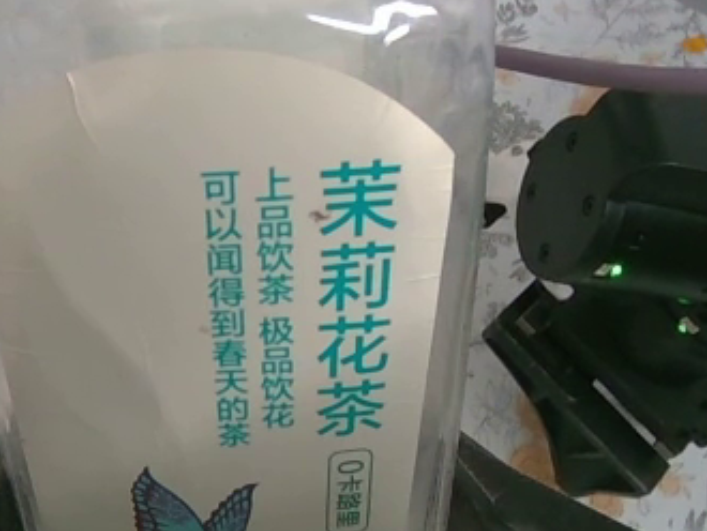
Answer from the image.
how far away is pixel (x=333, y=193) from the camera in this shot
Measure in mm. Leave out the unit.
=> 78
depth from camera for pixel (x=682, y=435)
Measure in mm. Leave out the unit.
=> 374
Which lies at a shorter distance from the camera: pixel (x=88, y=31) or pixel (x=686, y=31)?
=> pixel (x=88, y=31)
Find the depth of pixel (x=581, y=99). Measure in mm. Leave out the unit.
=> 636
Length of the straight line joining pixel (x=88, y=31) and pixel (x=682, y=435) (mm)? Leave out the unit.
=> 356
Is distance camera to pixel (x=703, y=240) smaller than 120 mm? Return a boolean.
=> False
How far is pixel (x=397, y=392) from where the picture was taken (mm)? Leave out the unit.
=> 91
